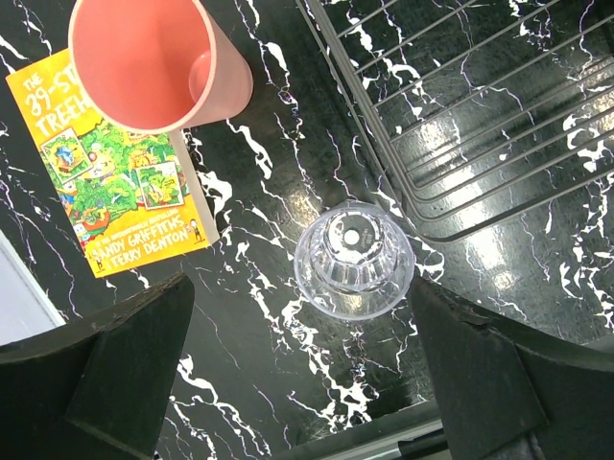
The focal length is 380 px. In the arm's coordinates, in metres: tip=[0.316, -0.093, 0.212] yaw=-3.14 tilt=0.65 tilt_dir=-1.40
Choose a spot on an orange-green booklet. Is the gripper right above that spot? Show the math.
Orange-green booklet: pixel (129, 189)
Going straight down, the gripper lands at: (332, 205)
Offset right in the image ≈ -0.185 m
Offset up in the image ≈ 0.012 m
Image right, in the arm's axes = (cos(yaw), sin(yaw)) = (cos(-3.14), sin(-3.14)) = (-1.000, -0.002)
Image up, in the arm's axes = (-sin(yaw), cos(yaw)) = (0.002, -1.000)
Move = offset right × image right + offset up × image up = -0.185 × (-1.000, -0.002) + 0.012 × (0.002, -1.000) = (0.185, -0.012) m
Goal = tip + move = (0.316, -0.093) + (0.185, -0.012) = (0.501, -0.105) m
Distance to move = √(0.185² + (-0.012)²) = 0.185 m
Lined up (within 0.02 m)? 0.185 ≥ 0.02, so no
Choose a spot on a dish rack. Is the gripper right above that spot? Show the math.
Dish rack: pixel (476, 153)
Going straight down, the gripper lands at: (332, 205)
Offset right in the image ≈ 0.121 m
Offset up in the image ≈ 0.050 m
Image right, in the arm's axes = (cos(yaw), sin(yaw)) = (cos(-3.14), sin(-3.14)) = (-1.000, -0.002)
Image up, in the arm's axes = (-sin(yaw), cos(yaw)) = (0.002, -1.000)
Move = offset right × image right + offset up × image up = 0.121 × (-1.000, -0.002) + 0.050 × (0.002, -1.000) = (-0.121, -0.050) m
Goal = tip + move = (0.316, -0.093) + (-0.121, -0.050) = (0.195, -0.143) m
Distance to move = √((-0.121)² + (-0.050)²) = 0.131 m
Lined up (within 0.02 m)? 0.131 ≥ 0.02, so no
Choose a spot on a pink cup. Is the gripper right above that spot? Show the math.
Pink cup: pixel (158, 69)
Going straight down, the gripper lands at: (332, 205)
Offset right in the image ≈ -0.136 m
Offset up in the image ≈ 0.110 m
Image right, in the arm's axes = (cos(yaw), sin(yaw)) = (cos(-3.14), sin(-3.14)) = (-1.000, -0.002)
Image up, in the arm's axes = (-sin(yaw), cos(yaw)) = (0.002, -1.000)
Move = offset right × image right + offset up × image up = -0.136 × (-1.000, -0.002) + 0.110 × (0.002, -1.000) = (0.136, -0.110) m
Goal = tip + move = (0.316, -0.093) + (0.136, -0.110) = (0.452, -0.203) m
Distance to move = √(0.136² + (-0.110)²) = 0.175 m
Lined up (within 0.02 m)? 0.175 ≥ 0.02, so no
